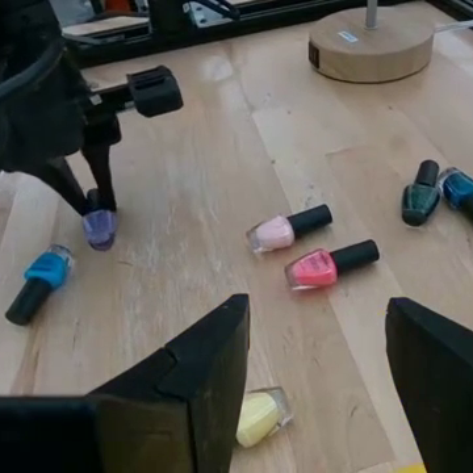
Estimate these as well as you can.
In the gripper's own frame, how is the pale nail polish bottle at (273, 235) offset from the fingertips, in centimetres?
left 1.1 cm, down 4.7 cm, forward 18.3 cm
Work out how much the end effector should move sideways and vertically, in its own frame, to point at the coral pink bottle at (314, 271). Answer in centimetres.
right 1.5 cm, down 6.0 cm
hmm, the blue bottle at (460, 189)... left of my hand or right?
right
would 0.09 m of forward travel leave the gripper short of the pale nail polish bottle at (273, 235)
yes
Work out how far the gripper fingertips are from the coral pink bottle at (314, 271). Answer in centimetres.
16.3 cm
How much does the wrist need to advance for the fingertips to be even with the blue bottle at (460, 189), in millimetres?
206 mm
